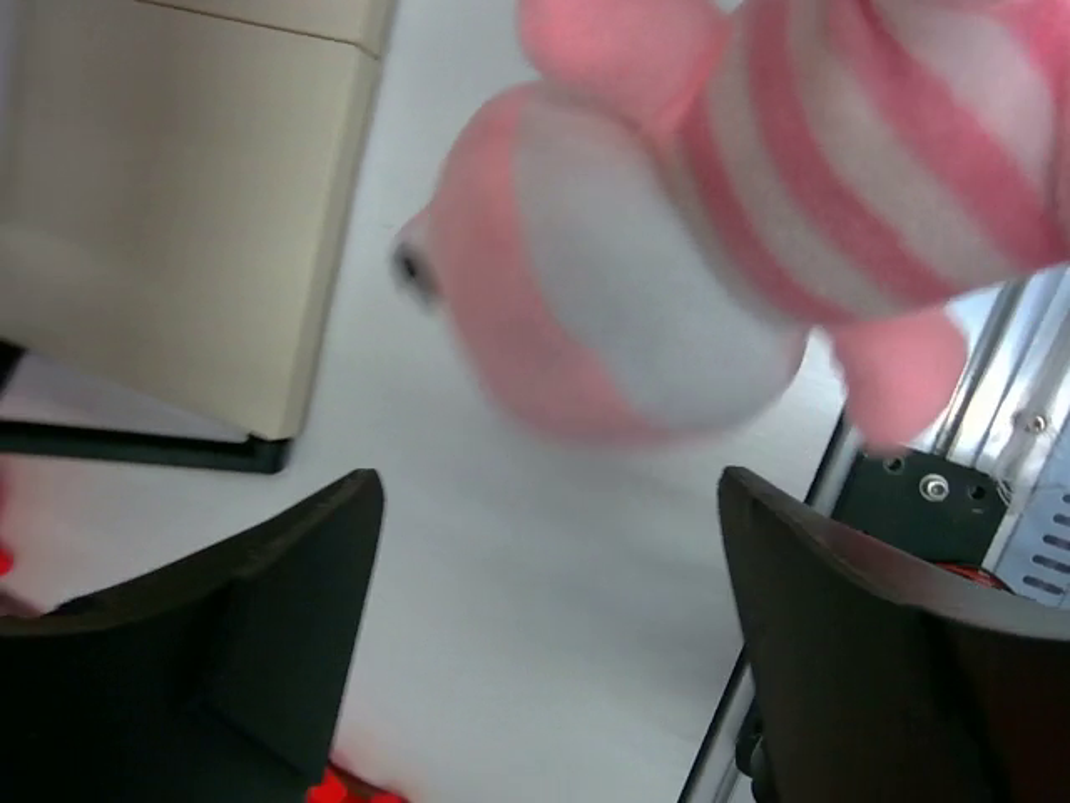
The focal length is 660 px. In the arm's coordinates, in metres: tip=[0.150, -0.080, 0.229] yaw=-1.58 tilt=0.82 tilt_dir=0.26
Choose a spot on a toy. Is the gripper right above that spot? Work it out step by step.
Toy: pixel (736, 235)
Spot straight below the gripper: (663, 404)
Offset right in the picture ≈ 0.041 m
Offset up in the picture ≈ 0.054 m
Picture right, in the arm's axes = (cos(yaw), sin(yaw)) = (cos(-1.58), sin(-1.58)) = (-0.009, -1.000)
Picture up, in the arm's axes = (-sin(yaw), cos(yaw)) = (1.000, -0.009)
Move = offset right * picture right + offset up * picture up = 0.041 * (-0.009, -1.000) + 0.054 * (1.000, -0.009) = (0.054, -0.041) m
Goal = tip + move = (0.150, -0.080) + (0.054, -0.041) = (0.204, -0.121) m
Distance to move = sqrt(0.054^2 + (-0.041)^2) = 0.068 m
Lined up (within 0.02 m)? 0.068 >= 0.02, so no
